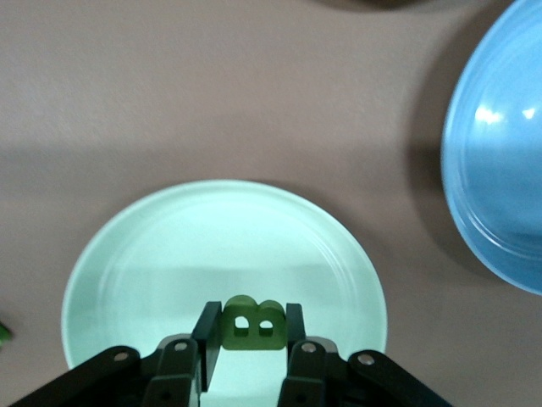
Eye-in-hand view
depth reading for the blue plate seen at <500, 169> (metres) ... 0.20
pixel <394, 376> camera depth (metres) ... 0.10
relative depth pixel <134, 214> wrt pixel <299, 362> (metres) ... 0.07
range to pixel <207, 38> (metres) ... 0.19
pixel <181, 218> observed depth (metres) ... 0.20
which farther pixel <506, 343> or pixel <190, 58> ... pixel <506, 343>
distance from the blue plate seen at <500, 169> to pixel <134, 214> (metres) ... 0.22
